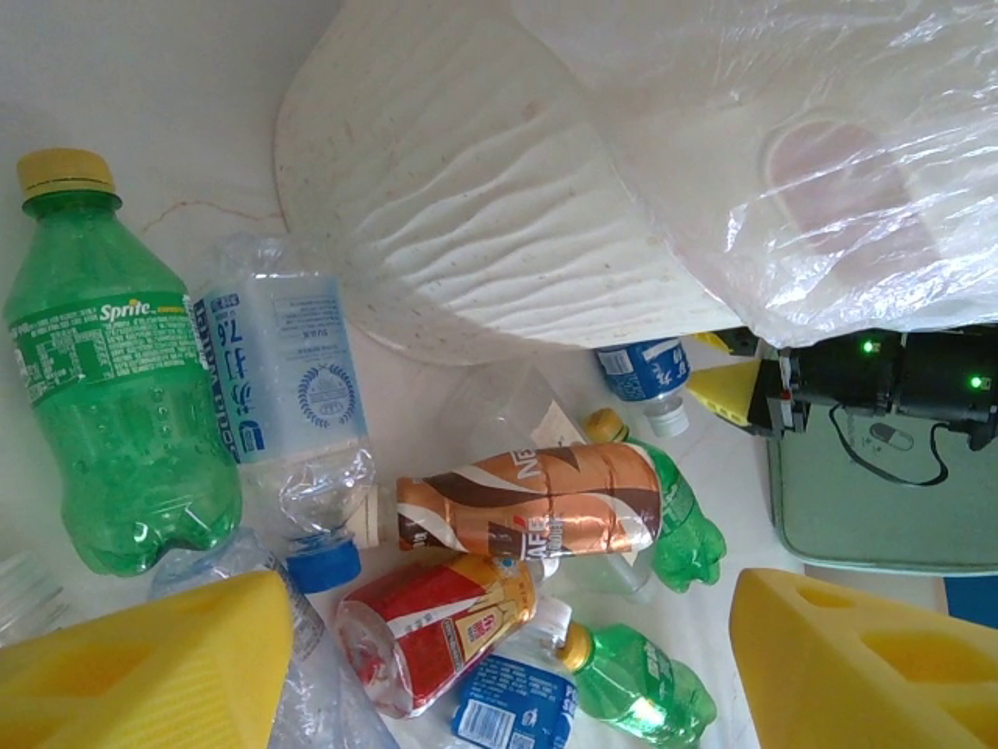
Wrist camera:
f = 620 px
Which side edge of the image does the brown-label bottle @ (537, 504) manage to be nearer to than the green Sprite bottle @ (109, 422), right or left? right
Which way does the red-label bottle @ (437, 626) slide in the picture if it's pulled away from the green Sprite bottle @ (109, 422), right or left? right
